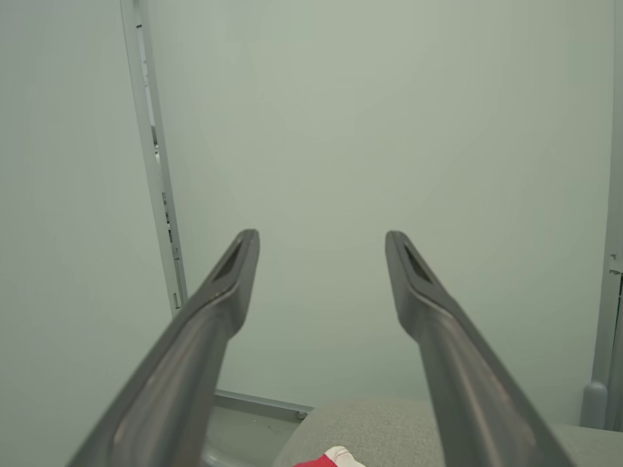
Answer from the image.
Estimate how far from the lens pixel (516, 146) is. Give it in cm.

About 56.7 cm from the camera.

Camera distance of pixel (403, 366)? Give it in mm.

Close to 738 mm.

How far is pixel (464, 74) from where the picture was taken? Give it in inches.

Estimated at 22.4 in.

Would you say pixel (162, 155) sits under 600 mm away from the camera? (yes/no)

no

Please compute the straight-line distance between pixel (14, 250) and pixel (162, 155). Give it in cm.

36.6 cm

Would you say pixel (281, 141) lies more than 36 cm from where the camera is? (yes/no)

yes

